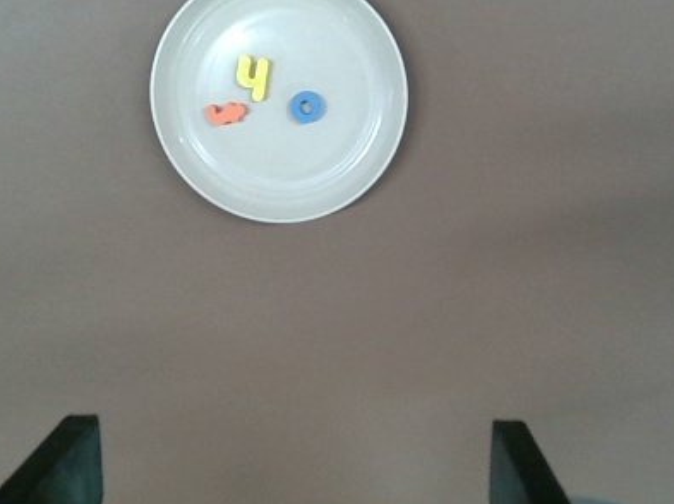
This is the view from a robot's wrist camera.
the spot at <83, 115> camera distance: 0.54 metres
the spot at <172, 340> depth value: 0.60 metres
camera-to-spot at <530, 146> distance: 0.54 metres
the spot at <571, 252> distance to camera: 0.57 metres
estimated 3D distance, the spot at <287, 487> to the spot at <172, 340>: 0.18 metres
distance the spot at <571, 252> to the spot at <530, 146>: 0.10 metres
